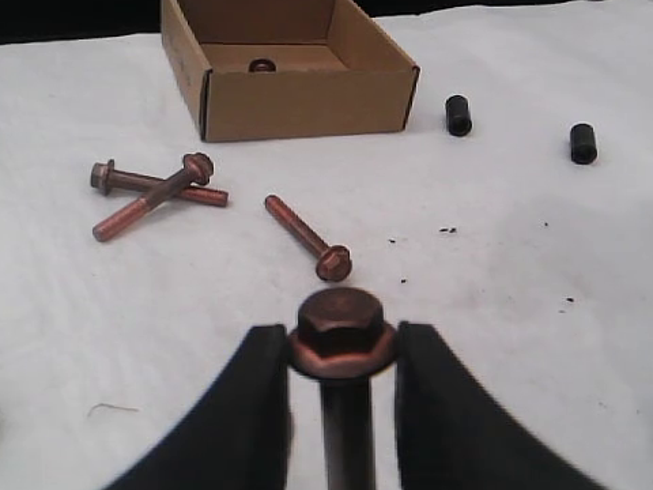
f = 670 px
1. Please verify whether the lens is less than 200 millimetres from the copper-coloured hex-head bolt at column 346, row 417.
yes
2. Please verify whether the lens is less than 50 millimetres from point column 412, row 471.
no
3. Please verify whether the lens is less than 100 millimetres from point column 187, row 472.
yes
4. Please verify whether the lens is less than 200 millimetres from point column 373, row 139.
no
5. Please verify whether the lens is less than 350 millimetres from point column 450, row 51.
no
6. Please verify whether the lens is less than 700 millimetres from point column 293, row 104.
yes
